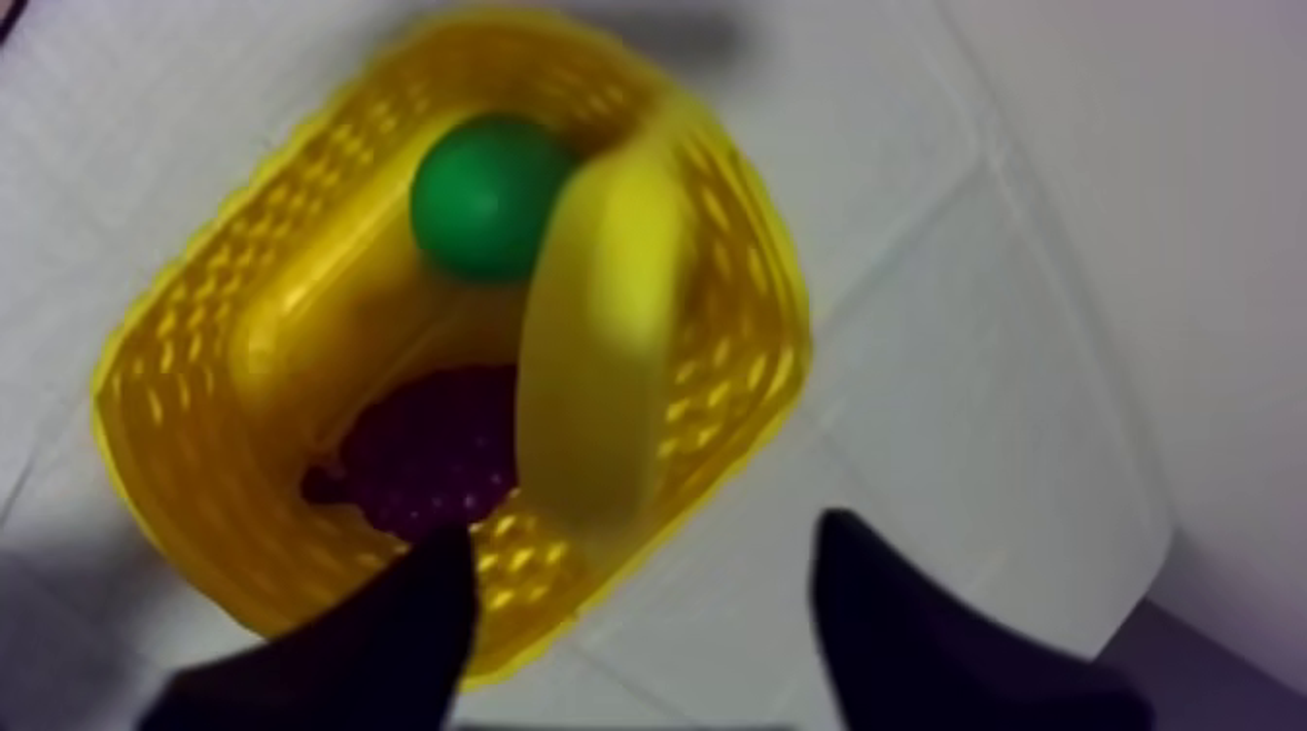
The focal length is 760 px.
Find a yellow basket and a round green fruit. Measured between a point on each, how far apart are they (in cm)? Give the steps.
Yellow basket: pixel (183, 370), depth ≈ 21.9 cm
Round green fruit: pixel (489, 193), depth ≈ 24.1 cm
Difference across the image ≈ 12.2 cm
Depth difference = 24.1 - 21.9 = 2.2 cm
Distance = √(difference across the image² + depth difference²) = √(12.2² + 2.2²) = 12.4 cm
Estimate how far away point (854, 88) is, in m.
0.33
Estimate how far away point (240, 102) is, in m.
0.25
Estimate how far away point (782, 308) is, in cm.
25.0
